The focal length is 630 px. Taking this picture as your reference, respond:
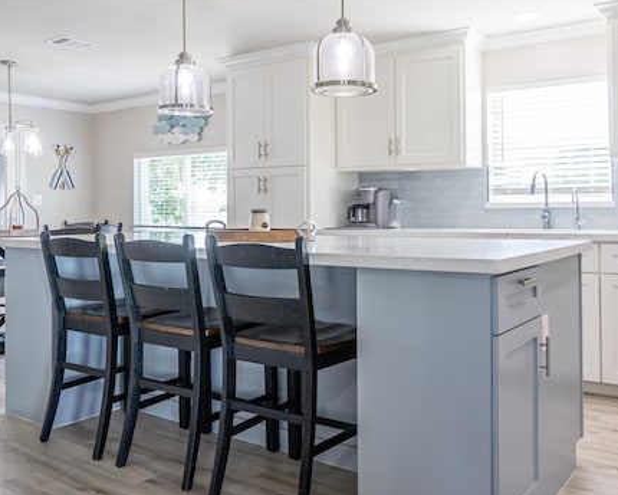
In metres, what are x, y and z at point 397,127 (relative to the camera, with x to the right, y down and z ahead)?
(0.68, -0.92, 4.75)

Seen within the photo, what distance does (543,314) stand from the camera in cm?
220

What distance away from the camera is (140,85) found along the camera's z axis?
6.33 m

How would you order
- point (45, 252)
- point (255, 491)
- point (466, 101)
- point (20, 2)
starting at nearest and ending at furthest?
point (255, 491), point (45, 252), point (20, 2), point (466, 101)

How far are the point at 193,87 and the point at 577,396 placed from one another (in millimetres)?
2310

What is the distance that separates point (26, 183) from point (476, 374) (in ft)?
20.4

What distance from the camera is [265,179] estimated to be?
5.07 m

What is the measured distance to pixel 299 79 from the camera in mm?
4847

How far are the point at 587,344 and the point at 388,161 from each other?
1922 millimetres

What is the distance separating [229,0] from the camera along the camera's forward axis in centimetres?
373

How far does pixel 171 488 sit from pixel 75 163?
225 inches

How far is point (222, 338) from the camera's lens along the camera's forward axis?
7.67ft

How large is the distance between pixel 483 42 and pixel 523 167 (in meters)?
0.99

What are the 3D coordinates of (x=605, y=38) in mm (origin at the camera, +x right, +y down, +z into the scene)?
(1992, -1403, 4103)

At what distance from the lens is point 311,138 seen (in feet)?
15.9

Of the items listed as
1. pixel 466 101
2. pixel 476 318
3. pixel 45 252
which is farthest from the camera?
pixel 466 101

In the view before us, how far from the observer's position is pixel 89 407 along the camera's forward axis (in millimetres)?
3364

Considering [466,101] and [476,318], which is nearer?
[476,318]

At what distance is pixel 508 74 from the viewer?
4.62 meters

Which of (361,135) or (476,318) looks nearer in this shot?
(476,318)

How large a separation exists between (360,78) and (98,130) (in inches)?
221

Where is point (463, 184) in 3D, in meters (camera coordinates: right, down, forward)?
(1.21, -0.49, 4.87)

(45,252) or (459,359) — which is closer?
(459,359)
